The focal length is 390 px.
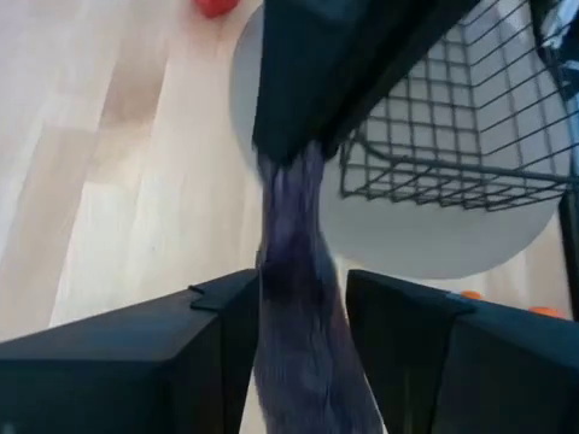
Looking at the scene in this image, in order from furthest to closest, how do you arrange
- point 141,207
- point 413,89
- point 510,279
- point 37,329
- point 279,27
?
point 413,89 → point 510,279 → point 141,207 → point 37,329 → point 279,27

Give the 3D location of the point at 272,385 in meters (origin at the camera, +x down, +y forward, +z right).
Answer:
(0.049, 0.114, -0.005)

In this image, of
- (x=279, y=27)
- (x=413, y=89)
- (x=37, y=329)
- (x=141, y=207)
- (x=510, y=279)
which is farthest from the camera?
(x=413, y=89)

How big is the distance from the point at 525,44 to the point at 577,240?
0.254m

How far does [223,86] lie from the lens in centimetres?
39.0

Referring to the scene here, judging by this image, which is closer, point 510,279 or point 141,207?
point 141,207

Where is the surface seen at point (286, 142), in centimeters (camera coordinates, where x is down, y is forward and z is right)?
(-2.0, 10.7, -0.1)

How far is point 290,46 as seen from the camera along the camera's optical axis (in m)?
0.100

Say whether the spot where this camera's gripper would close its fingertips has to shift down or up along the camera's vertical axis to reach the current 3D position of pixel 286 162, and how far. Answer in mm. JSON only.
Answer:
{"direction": "up", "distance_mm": 35}

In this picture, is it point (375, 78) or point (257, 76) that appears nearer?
point (375, 78)

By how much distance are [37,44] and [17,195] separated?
15.7 centimetres

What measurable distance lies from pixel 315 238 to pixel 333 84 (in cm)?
4.1

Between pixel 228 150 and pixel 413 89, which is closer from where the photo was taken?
pixel 228 150

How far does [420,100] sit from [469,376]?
41.9cm

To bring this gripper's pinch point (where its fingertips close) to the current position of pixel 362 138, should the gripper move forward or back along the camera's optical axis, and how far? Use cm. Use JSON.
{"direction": "forward", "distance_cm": 15.0}

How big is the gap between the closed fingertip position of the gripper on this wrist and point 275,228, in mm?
19

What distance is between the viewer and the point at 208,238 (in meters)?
0.339

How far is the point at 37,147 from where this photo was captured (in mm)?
332

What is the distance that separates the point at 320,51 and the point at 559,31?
55.2 cm

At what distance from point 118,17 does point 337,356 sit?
41.6 centimetres

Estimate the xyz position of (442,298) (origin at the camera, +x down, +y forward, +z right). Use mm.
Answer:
(15, 75, 29)

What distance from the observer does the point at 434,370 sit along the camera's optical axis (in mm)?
64

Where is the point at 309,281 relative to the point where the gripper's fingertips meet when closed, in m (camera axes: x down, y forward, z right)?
(-0.002, 0.002, 0.001)

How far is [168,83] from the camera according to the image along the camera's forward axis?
37.9cm

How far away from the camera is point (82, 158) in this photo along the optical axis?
338 millimetres

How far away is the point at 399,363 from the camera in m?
0.075

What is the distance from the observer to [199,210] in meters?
0.346
